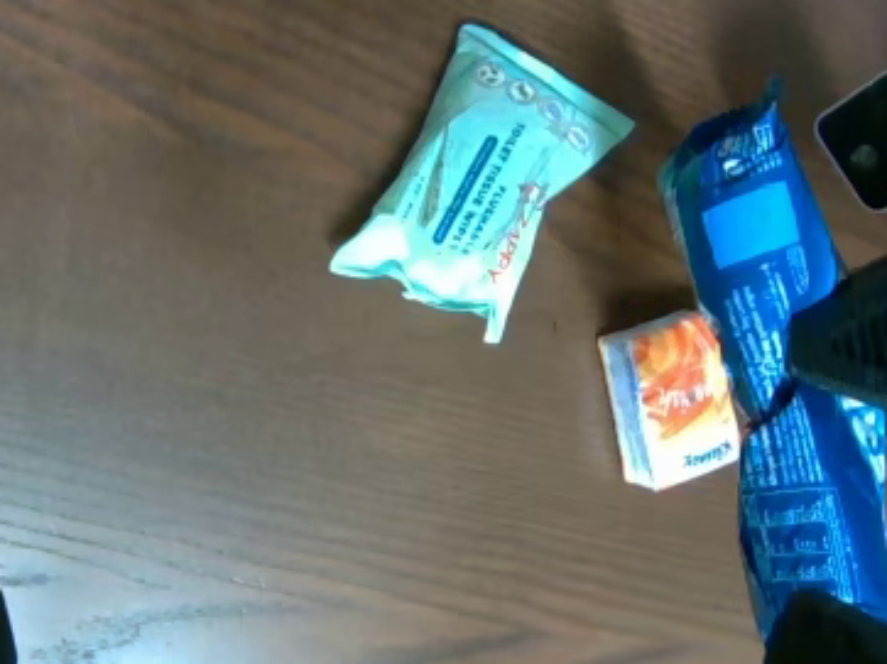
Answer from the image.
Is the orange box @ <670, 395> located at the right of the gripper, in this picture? yes
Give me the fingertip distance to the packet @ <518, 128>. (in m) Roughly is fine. 0.27 m
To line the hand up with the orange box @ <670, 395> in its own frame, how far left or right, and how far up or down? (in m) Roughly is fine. right by 0.13 m, then down by 0.11 m
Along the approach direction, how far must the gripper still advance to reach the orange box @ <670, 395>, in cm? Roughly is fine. 25 cm
